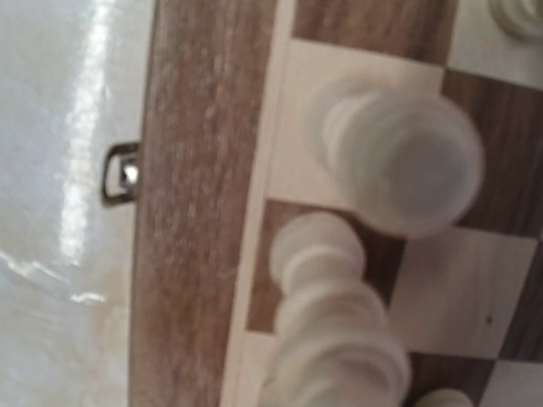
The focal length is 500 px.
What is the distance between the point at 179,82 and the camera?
92 mm

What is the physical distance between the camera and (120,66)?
0.114m

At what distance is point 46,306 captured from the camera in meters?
0.133

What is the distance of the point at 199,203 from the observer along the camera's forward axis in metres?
0.098

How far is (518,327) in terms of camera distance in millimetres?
105

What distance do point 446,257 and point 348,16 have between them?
2.07 inches

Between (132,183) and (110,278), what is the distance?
0.113 feet

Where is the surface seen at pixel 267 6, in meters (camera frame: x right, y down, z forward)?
(-0.001, -0.036, 0.087)

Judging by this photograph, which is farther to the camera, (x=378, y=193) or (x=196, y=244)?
(x=196, y=244)

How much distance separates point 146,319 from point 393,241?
0.183 feet

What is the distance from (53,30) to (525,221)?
11.6cm

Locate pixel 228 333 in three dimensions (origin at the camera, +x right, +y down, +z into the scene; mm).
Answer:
(-10, 28, 107)

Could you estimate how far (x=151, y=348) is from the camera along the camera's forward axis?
0.109 m

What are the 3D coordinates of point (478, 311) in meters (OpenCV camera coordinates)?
(0.046, 0.024, 0.104)

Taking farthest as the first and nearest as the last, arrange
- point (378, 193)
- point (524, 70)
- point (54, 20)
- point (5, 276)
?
point (5, 276), point (54, 20), point (524, 70), point (378, 193)

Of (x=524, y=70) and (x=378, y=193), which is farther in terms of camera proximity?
(x=524, y=70)

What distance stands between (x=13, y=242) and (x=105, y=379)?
0.049 meters

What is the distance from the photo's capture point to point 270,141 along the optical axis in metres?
0.094

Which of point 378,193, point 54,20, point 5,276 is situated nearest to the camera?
point 378,193

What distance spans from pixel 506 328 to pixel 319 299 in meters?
0.062

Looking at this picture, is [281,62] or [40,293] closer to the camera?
[281,62]

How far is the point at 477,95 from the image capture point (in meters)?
0.091

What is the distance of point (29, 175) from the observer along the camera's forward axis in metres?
0.122
